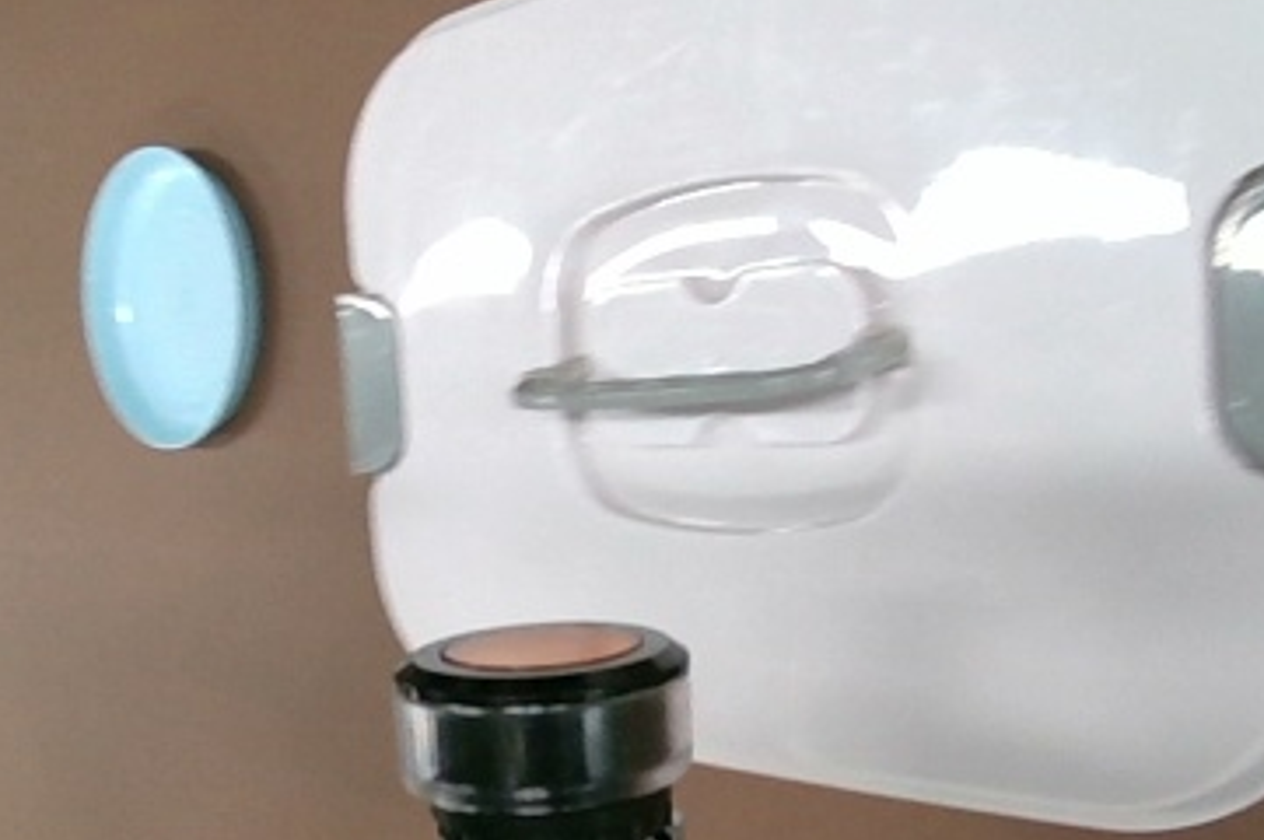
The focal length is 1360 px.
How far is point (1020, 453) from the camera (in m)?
0.323
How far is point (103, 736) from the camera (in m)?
0.995
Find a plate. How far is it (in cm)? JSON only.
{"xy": [176, 299], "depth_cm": 82.1}
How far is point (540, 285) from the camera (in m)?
0.419
